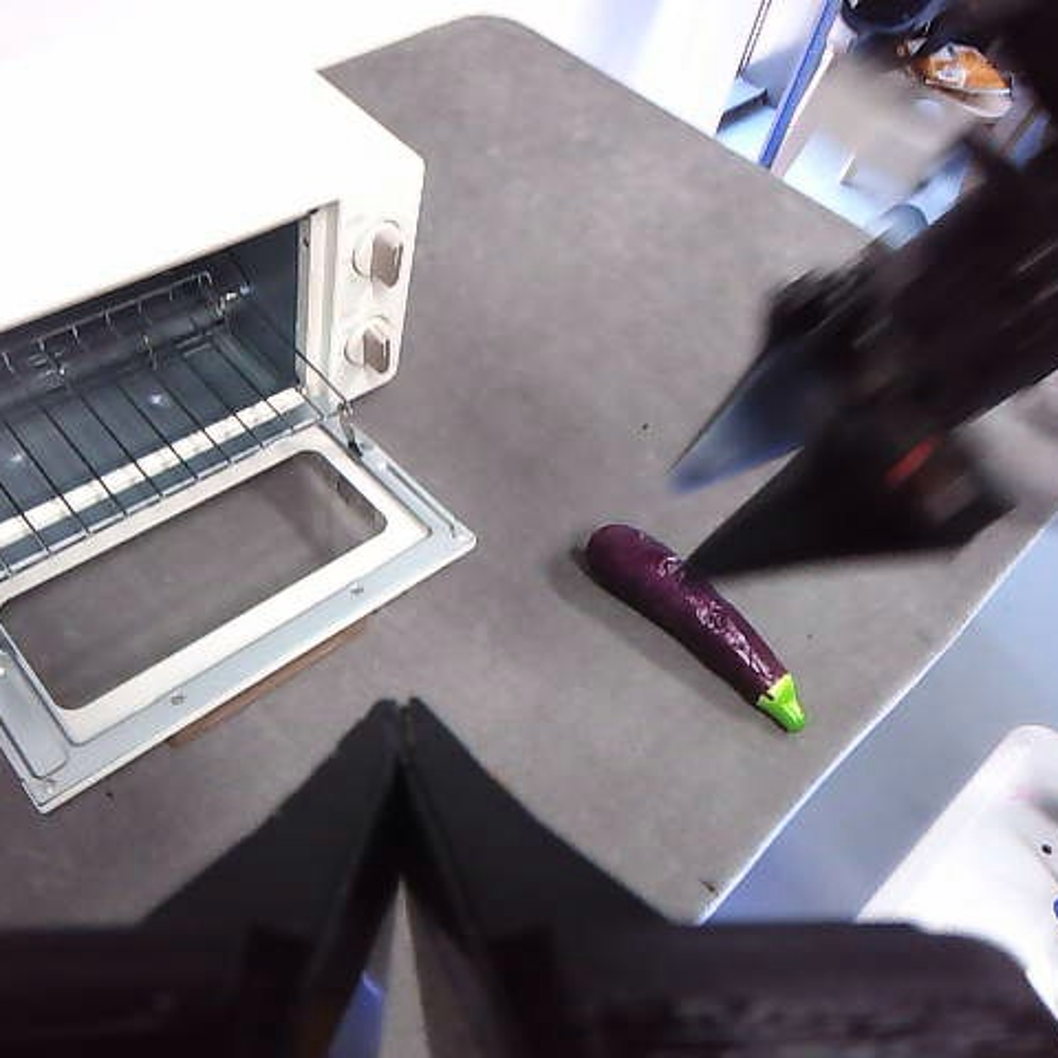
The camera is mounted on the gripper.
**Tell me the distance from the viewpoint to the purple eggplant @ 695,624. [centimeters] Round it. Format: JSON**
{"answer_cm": 63}

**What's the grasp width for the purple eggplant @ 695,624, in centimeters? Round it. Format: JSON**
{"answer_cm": 4}

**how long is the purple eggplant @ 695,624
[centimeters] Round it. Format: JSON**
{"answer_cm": 16}

